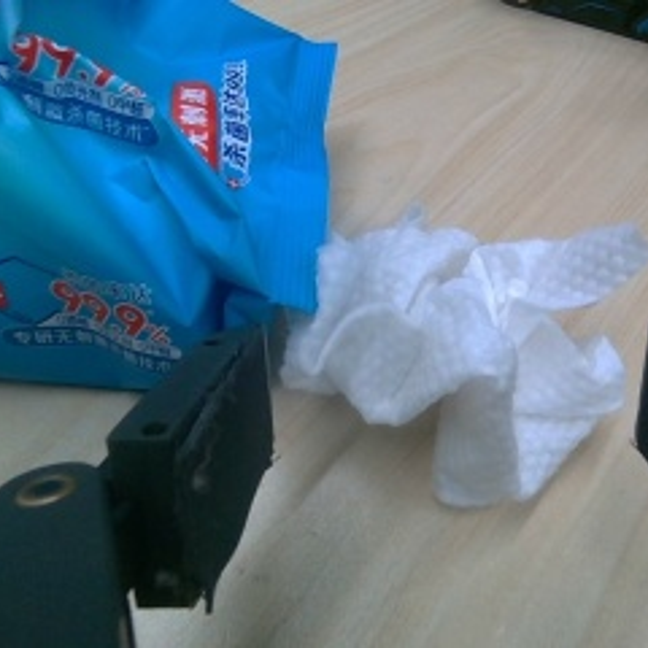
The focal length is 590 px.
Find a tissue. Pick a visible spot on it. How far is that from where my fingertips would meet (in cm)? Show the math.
Where the fingertips would meet: pixel (450, 363), depth ≈ 11.4 cm
Tissue: pixel (433, 330), depth ≈ 12.7 cm
Forward = object depth - fingertip depth = 12.7 - 11.4 = 1.3 cm
Right of the fingertips ≈ -0.2 cm
Down from the fingertips ≈ -0.6 cm
Distance = √(forward² + right² + down²) = √(1.3² + (-0.2)² + (-0.6)²) = 1.4 cm
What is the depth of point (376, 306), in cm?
13.0
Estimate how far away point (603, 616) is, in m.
0.140
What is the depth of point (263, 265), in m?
0.124
